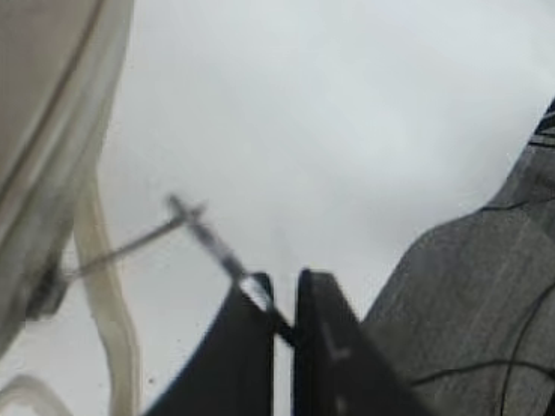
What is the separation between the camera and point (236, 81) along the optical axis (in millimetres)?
309

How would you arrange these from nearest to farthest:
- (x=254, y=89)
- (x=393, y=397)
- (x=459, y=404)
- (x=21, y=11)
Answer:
(x=393, y=397) → (x=21, y=11) → (x=254, y=89) → (x=459, y=404)

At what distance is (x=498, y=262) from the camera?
1.247 m

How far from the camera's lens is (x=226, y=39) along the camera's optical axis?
0.308 m

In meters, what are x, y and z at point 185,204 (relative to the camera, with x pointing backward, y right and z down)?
(-0.294, -0.036, -0.001)

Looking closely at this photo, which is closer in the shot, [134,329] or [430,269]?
[134,329]

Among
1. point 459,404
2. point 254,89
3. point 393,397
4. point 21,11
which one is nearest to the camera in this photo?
point 393,397

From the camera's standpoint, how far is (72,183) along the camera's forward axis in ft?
0.888

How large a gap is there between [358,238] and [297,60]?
0.083 m

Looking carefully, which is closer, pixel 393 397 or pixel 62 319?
pixel 393 397

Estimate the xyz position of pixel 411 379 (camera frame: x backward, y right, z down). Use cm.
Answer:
(-114.4, 19.9, 25.3)

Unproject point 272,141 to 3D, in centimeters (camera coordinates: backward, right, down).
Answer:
(-31.4, -0.2, -2.8)

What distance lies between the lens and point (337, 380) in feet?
0.286

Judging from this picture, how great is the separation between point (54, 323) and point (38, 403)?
0.088 feet

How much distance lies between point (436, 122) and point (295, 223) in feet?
0.300

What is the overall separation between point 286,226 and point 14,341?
4.48 inches

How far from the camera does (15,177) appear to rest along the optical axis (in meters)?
0.252

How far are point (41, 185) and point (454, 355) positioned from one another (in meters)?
1.018

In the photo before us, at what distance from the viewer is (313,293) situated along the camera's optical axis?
11.0 centimetres

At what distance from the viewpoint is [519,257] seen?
126.7cm

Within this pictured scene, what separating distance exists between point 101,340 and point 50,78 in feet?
0.317

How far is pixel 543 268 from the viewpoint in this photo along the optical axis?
4.220ft

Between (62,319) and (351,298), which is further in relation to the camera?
(351,298)
